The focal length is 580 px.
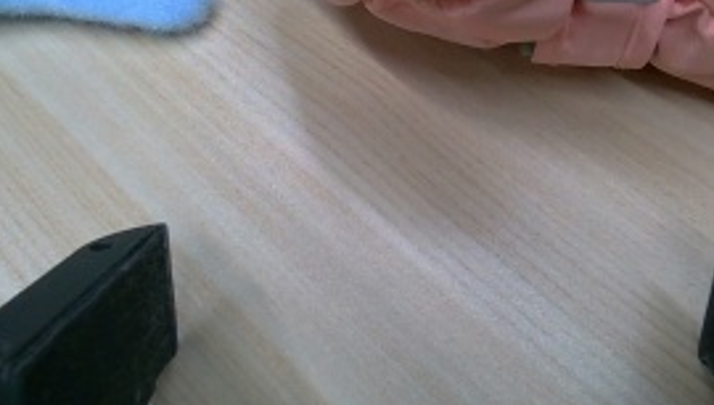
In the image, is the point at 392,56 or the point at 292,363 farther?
the point at 392,56

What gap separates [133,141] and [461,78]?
70 millimetres

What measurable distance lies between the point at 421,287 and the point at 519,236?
0.021 m

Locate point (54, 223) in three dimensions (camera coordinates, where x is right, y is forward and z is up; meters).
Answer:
(-0.058, 0.112, -0.004)

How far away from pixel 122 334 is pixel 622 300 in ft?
0.268

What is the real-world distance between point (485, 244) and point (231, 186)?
50mm

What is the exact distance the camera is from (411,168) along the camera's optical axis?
0.376 feet

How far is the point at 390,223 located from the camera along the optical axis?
0.358ft

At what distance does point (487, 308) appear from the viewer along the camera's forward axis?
10.1 cm

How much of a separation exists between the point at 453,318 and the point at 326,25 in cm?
7.4

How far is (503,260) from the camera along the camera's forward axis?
0.344 feet

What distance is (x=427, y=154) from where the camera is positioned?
116 mm

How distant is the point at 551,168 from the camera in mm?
114

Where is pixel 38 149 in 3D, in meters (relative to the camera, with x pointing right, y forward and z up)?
(-0.065, 0.120, 0.011)

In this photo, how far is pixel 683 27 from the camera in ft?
0.320

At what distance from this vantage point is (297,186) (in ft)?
0.373

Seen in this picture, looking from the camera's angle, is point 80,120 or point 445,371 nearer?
point 445,371

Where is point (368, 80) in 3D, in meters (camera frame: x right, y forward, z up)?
(0.003, 0.125, 0.026)

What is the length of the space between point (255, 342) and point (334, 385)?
0.016 meters

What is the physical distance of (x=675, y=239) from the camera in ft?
0.347

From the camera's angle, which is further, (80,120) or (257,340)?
(80,120)
